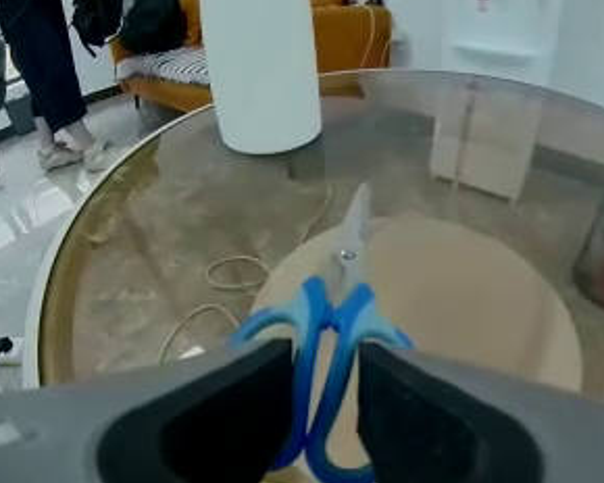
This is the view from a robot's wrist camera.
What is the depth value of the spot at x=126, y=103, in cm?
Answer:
Maybe 228 cm.
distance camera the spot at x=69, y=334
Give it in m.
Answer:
Roughly 0.15 m.
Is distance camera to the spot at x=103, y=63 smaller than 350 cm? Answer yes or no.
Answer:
yes
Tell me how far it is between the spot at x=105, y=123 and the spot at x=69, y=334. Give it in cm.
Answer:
I get 233 cm.
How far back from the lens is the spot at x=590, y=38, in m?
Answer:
Approximately 0.60 m.
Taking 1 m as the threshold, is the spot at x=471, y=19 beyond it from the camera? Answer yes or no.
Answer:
no
